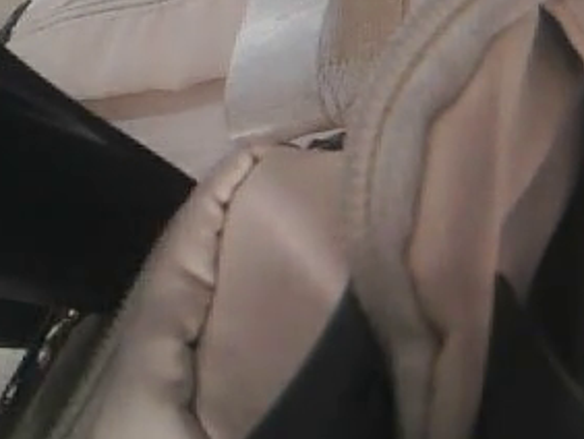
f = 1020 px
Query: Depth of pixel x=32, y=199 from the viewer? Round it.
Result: Pixel x=32, y=199 sits about 18 cm away.
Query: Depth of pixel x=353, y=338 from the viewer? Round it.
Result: Pixel x=353, y=338 sits about 10 cm away.
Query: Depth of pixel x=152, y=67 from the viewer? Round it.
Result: Pixel x=152, y=67 sits about 34 cm away.
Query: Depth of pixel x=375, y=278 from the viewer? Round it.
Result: Pixel x=375, y=278 sits about 11 cm away.
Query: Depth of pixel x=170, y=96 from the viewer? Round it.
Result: Pixel x=170, y=96 sits about 34 cm away.
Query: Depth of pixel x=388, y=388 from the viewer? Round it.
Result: Pixel x=388, y=388 sits about 9 cm away.
